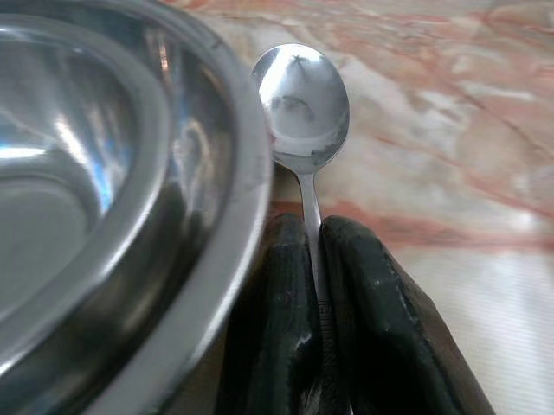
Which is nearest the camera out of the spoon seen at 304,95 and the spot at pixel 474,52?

spoon seen at 304,95

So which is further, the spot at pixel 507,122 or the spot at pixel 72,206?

spot at pixel 507,122

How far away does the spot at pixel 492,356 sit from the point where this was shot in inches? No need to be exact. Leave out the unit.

4

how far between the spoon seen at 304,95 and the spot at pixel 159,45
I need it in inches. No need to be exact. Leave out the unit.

2

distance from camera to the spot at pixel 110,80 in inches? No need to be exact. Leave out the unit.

4

